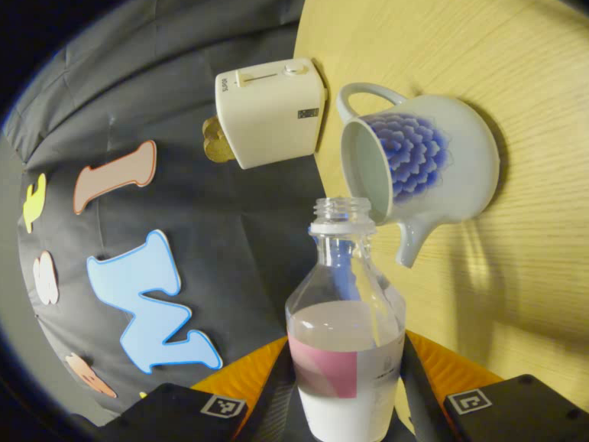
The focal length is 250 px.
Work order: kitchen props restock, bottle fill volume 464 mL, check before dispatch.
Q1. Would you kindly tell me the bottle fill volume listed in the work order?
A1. 464 mL

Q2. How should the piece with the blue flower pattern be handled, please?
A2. Grip it gently by its handle or body and avoid knocking it, as it looks like it could chip or break.

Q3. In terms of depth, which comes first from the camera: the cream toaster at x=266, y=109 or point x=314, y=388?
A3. point x=314, y=388

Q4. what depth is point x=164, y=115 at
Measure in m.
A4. 0.535

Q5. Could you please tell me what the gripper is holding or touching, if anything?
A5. The gripper is holding a clear bottle with a pale pinkish-white liquid inside.

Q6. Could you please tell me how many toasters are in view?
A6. One toaster.

